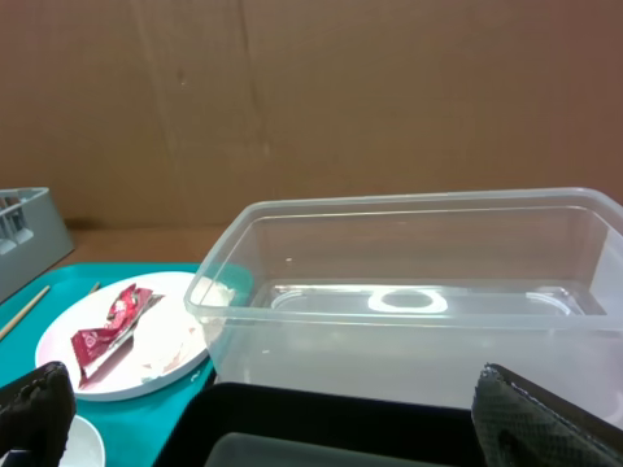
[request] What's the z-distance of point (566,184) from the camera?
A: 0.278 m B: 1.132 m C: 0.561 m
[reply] C: 0.561 m
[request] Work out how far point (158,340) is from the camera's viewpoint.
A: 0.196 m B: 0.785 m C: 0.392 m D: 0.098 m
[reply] C: 0.392 m
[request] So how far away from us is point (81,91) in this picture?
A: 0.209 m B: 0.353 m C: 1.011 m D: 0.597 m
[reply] D: 0.597 m
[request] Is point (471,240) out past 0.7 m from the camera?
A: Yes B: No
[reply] B: No
